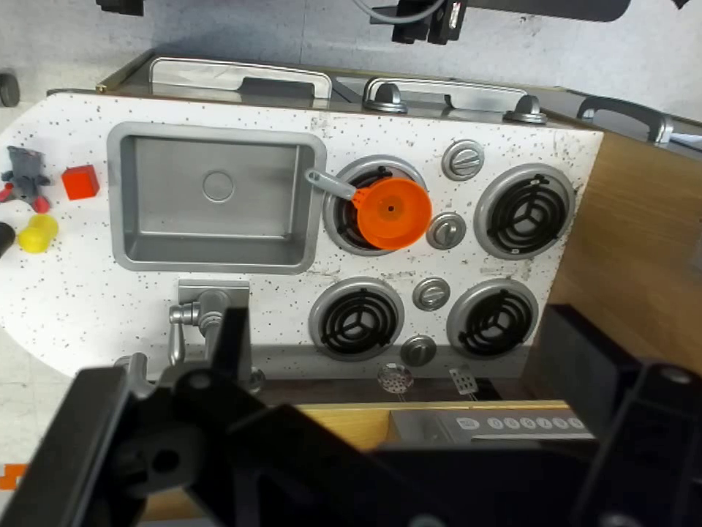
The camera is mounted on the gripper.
- Judging by depth only, is point (116, 60) nearer to the viewer than point (479, 393)?
- no
- If I'm looking through this camera, how far away is the yellow toy in inches? If it isn't there, say N/A.
- approximately 22.8 inches
- At which pixel can you see the sink, and how far away, in inches? If it isn't there, say N/A.
- (216, 266), 26.3 inches
- Where in the image do you see a red-orange block, and how far from the camera (in inches)? If it isn't there, say N/A.
- (81, 182), 22.0 inches
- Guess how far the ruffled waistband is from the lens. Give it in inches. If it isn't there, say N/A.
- N/A
- Is point (684, 101) out past 40 inches from the camera?
- yes
- What depth does the camera see the mouse plush toy at in inches? If it isn't there, say N/A.
- approximately 21.6 inches
